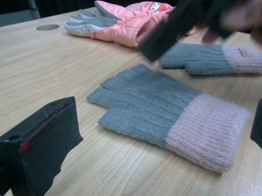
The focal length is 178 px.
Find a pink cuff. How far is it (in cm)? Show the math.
Position in the image: (209, 130)
Opposite edges: (178, 120), (238, 142)
Size in pixels = √((238 - 178)² + (142 - 120)²) = 64 px
True size ≈ 5.0 cm
Depth = focal length · true size / size in pixels = 178 · 5.0 / 64 = 13.9 cm
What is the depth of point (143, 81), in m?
0.220
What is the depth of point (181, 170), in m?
0.138
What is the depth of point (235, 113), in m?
0.160
